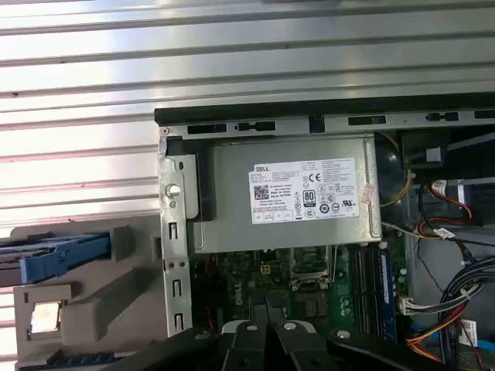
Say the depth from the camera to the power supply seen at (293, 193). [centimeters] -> 22.0 cm
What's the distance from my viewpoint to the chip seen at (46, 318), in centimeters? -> 35.0 cm
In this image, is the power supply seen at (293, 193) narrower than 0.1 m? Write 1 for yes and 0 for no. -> 1
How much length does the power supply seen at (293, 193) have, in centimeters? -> 11.9 cm
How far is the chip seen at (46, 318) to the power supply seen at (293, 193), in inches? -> 13.0 in
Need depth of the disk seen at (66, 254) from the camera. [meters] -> 0.249 m
